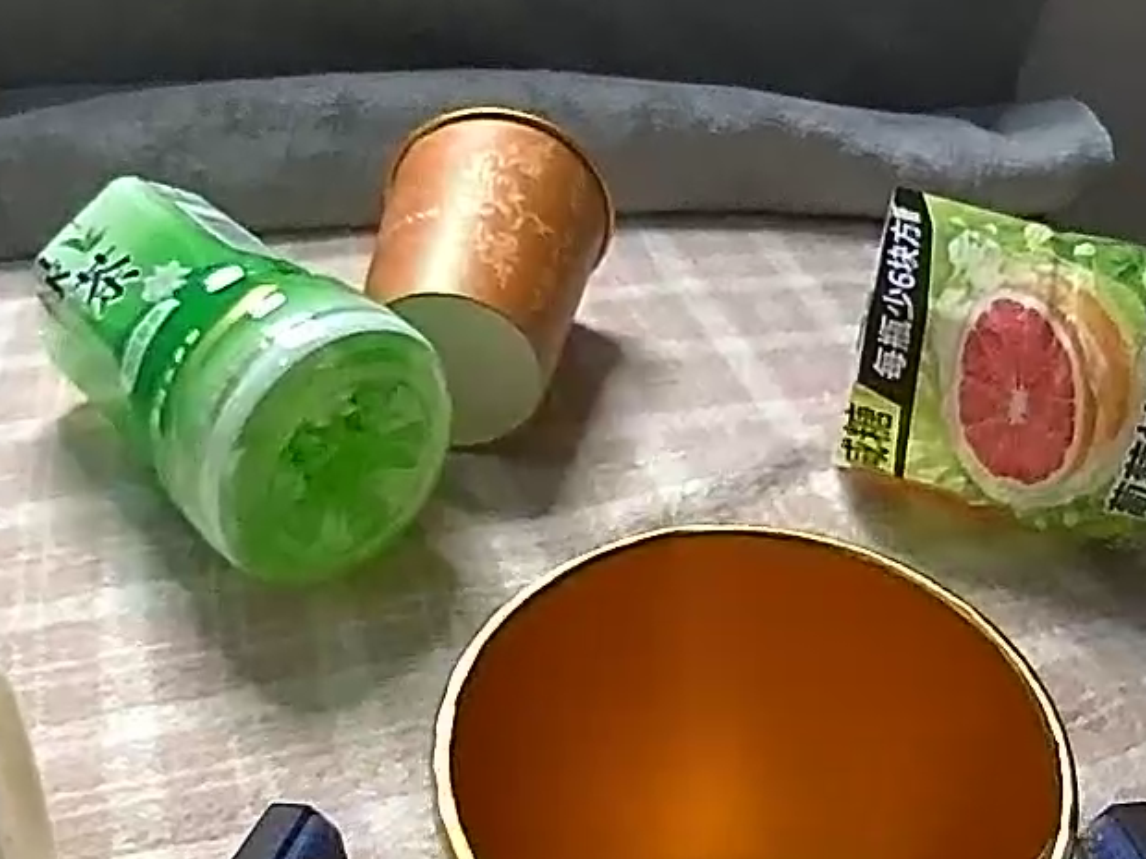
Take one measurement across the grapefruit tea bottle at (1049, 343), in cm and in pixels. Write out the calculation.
True size ≈ 7.5 cm
Endpoints: (1008, 511), (1078, 231)
Size in pixels = √((1078 - 1008)² + (511 - 231)²) = 289 px
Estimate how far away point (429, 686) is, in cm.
23.1
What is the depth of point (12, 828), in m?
0.14
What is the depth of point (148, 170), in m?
0.34
